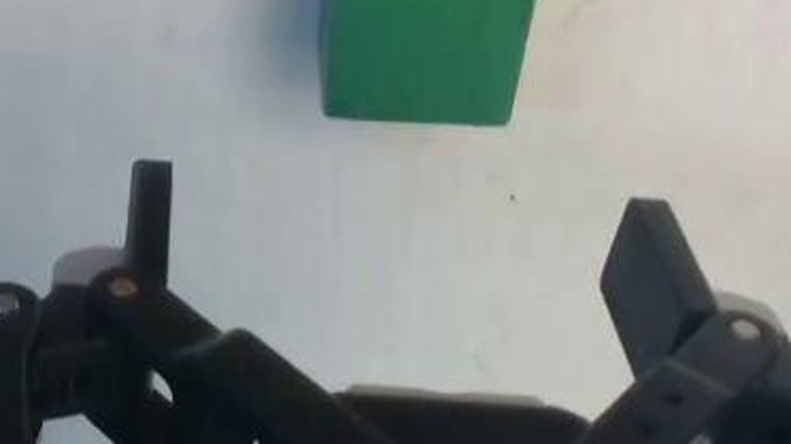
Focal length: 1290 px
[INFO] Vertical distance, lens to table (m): 0.360
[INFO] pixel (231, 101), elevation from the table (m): 0.000
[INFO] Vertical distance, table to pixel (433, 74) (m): 0.049
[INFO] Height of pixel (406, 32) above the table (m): 0.049
